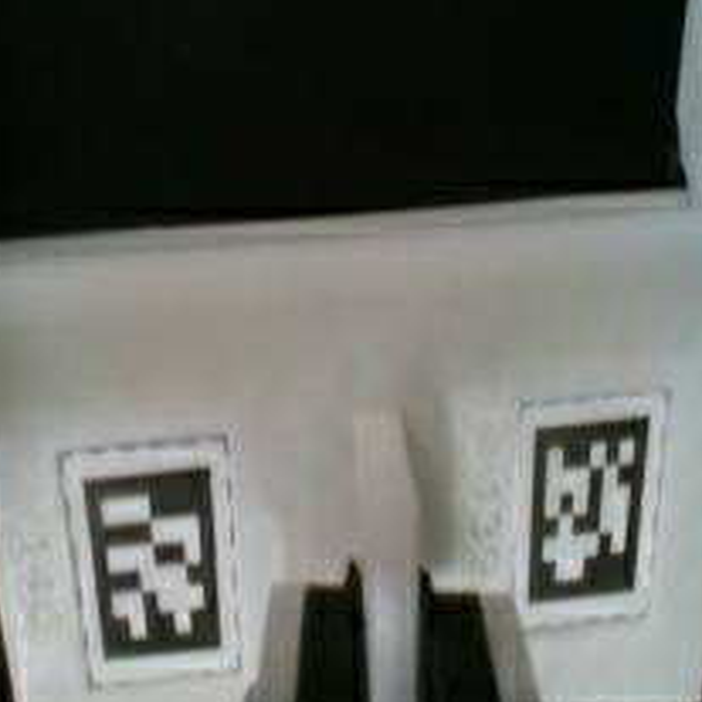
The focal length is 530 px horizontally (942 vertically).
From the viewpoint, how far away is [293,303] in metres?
0.099

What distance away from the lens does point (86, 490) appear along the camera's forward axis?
4.02 inches

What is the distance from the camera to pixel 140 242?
9.0 centimetres

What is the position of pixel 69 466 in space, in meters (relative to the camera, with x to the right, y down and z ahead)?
(-0.052, 0.012, 0.101)

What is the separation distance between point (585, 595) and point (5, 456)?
0.108 metres

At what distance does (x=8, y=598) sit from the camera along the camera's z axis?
0.105 meters

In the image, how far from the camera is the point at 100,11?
83mm

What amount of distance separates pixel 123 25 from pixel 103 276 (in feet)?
0.084

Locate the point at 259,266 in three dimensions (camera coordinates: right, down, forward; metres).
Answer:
(-0.017, -0.009, 0.097)

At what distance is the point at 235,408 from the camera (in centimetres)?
10.1

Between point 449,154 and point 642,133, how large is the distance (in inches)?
1.35

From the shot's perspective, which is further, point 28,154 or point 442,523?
point 442,523

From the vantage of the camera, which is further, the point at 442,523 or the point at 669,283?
the point at 442,523

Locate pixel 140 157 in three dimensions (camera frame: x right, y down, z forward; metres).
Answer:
(-0.034, -0.018, 0.088)

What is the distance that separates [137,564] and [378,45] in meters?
0.072

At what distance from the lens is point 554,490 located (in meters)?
0.097

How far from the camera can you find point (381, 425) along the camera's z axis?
103 millimetres

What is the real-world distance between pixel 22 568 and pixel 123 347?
0.033m

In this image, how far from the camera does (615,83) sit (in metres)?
0.091
